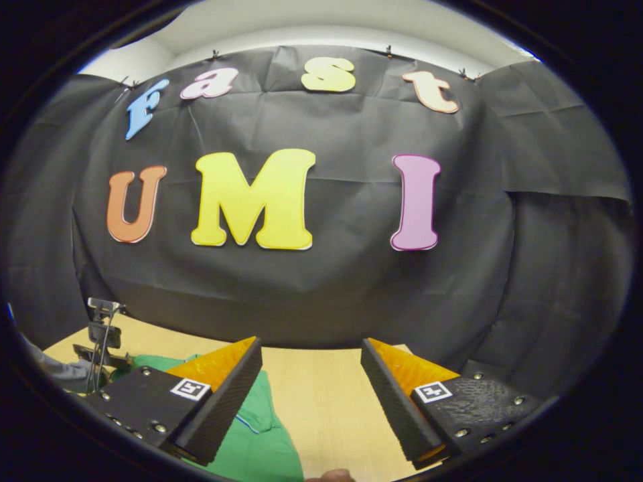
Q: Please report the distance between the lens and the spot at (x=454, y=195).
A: 23.1 inches
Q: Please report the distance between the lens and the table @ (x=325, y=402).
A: 13.7 inches
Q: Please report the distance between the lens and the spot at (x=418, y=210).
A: 22.8 inches
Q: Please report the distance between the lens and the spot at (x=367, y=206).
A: 22.9 inches
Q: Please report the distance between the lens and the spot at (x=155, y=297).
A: 21.1 inches
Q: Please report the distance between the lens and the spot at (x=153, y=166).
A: 21.1 inches
